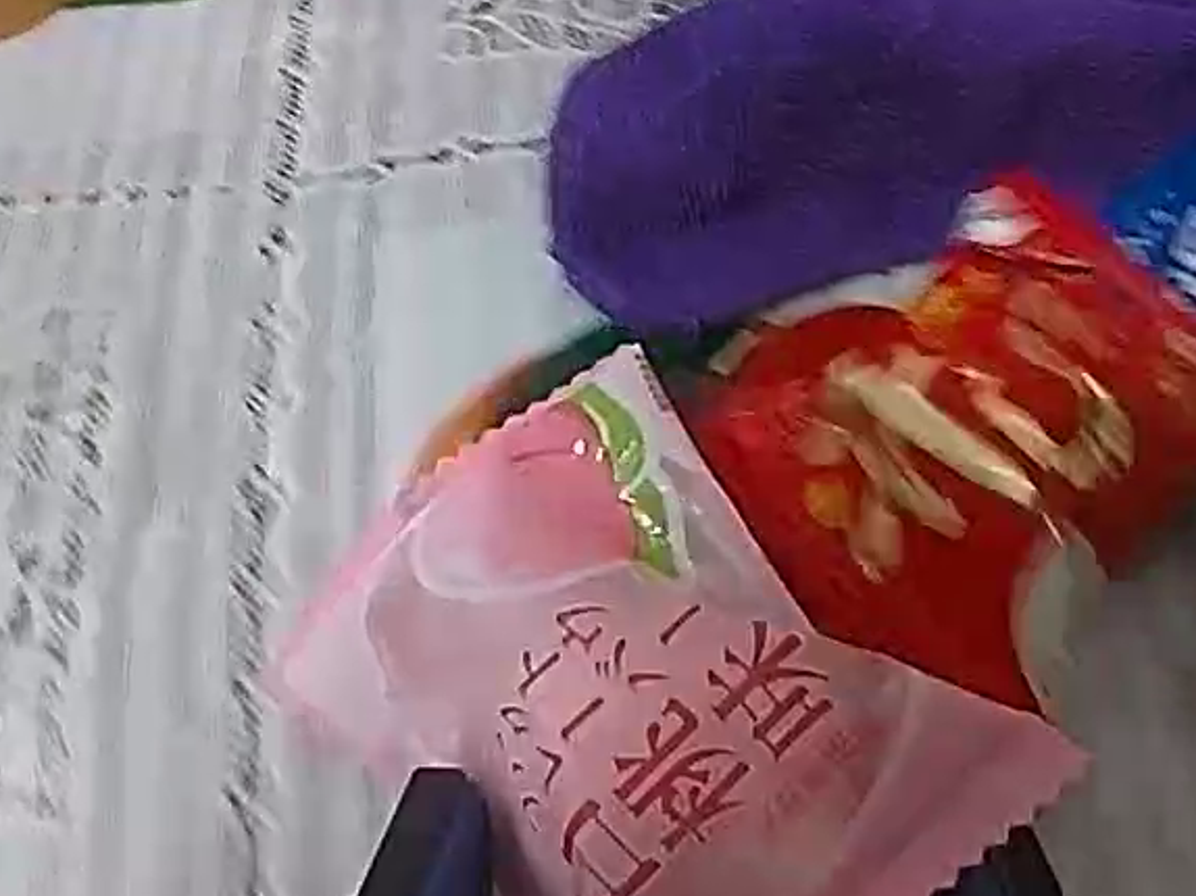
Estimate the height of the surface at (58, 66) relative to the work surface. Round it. ~0 inches
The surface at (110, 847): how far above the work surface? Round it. ~0 inches
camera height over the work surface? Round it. ~5 inches
